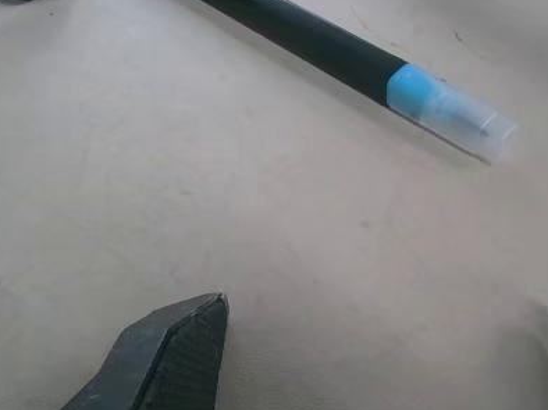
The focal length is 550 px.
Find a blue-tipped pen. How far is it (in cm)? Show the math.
Pixel: (320, 54)
Opposite edges: (309, 61), (331, 23)
Size in pixels = √((331 - 309)² + (61 - 23)²) = 44 px
Actual size ≈ 1.2 cm
Distance = focal length × actual size / size in pixels = 550 × 1.2 / 44 = 15.0 cm
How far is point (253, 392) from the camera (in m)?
0.10
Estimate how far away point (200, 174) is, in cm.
12.4
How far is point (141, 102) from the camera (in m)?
0.14
